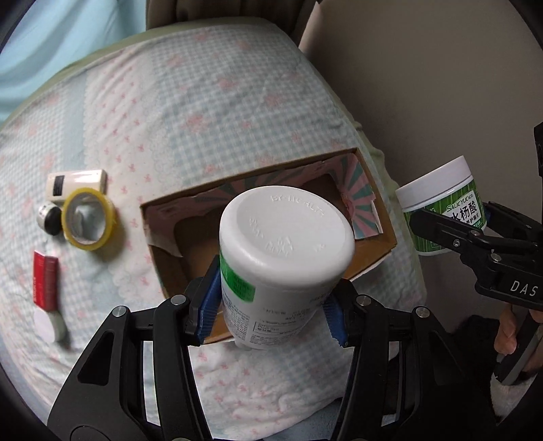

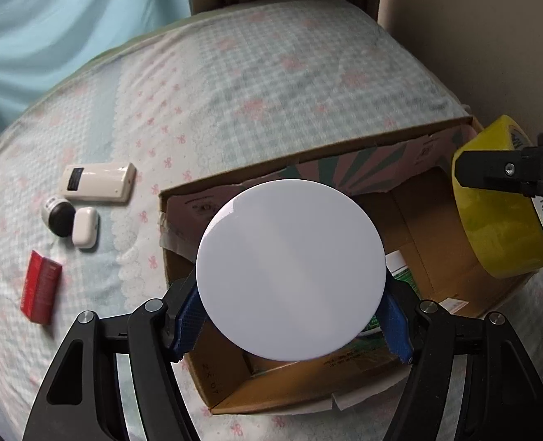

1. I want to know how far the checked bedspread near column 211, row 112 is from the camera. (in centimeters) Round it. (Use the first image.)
approx. 35 cm
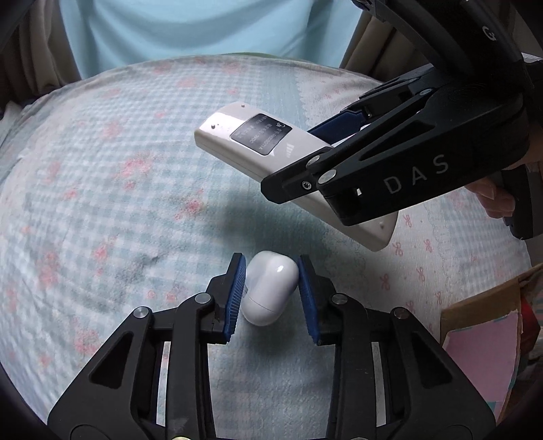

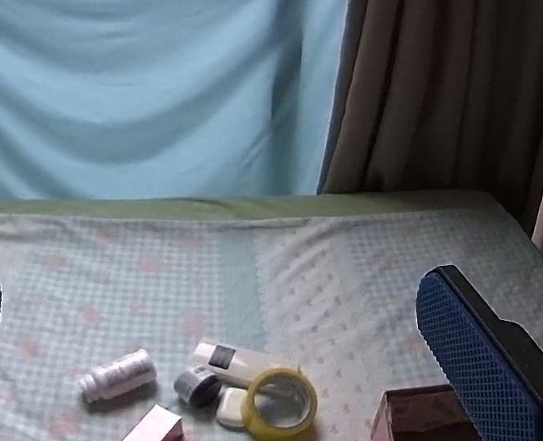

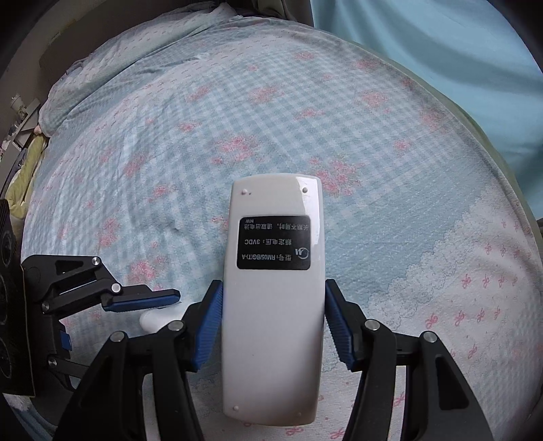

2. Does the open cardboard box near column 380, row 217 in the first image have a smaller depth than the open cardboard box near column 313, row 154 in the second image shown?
no
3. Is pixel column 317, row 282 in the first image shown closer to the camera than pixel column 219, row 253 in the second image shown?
yes
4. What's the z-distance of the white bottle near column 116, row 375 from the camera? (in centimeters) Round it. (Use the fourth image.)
approx. 64 cm
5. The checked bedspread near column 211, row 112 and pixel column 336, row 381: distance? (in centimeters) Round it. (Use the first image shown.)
approx. 58 cm
